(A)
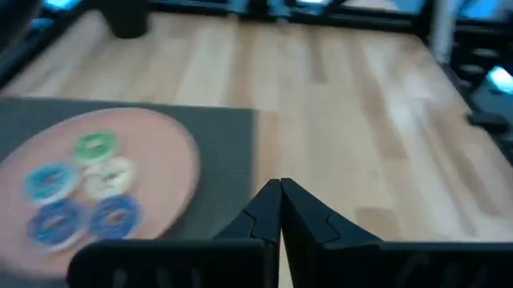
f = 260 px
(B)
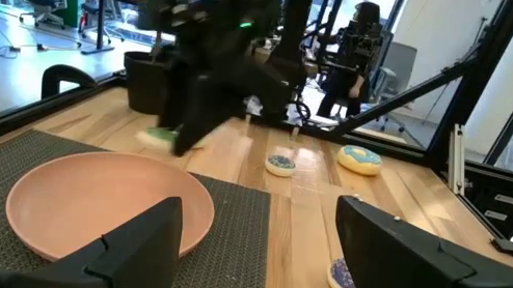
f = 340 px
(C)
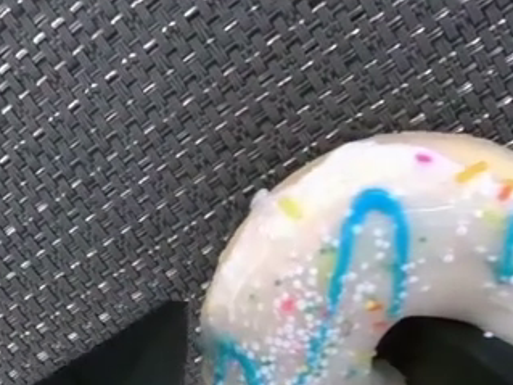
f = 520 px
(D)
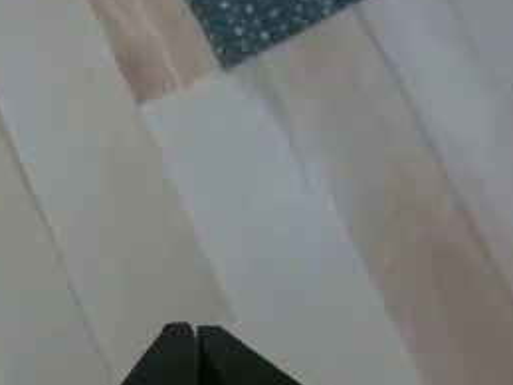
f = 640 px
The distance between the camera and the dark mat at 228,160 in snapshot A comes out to 32.4 centimeters.
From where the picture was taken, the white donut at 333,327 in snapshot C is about 8.8 centimeters away.
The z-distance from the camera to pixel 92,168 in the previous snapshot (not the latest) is 11.6 centimeters.
